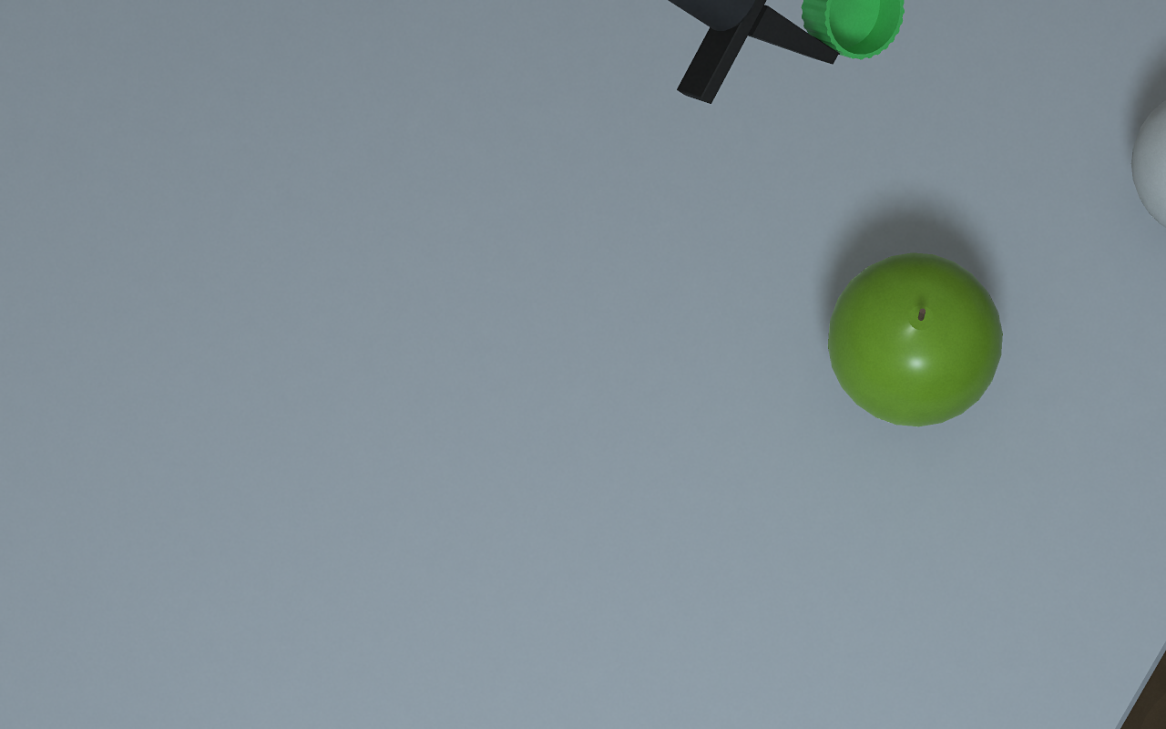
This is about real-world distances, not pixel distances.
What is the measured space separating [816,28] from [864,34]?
3.0 cm

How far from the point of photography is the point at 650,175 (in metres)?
1.776

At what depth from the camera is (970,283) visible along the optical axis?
1702mm

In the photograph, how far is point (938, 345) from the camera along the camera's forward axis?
168.5 cm

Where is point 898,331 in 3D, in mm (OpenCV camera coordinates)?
(132, -14, 1686)

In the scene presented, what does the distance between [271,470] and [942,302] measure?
0.983ft

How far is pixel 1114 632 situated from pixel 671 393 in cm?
21.7

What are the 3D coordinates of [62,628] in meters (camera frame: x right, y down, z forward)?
(-0.223, 0.113, 1.724)

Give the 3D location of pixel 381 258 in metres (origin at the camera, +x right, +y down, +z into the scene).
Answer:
(-0.089, -0.047, 1.767)

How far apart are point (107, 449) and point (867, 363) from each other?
33.2cm

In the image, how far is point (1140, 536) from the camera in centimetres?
173.2

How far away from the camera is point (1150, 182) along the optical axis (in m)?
1.724

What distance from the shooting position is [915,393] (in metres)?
1.691

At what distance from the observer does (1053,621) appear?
1722 mm

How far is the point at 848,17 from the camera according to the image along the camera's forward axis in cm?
165.7

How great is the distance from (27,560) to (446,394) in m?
0.194

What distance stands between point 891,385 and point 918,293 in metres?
0.040

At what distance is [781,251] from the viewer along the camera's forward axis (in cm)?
176.6
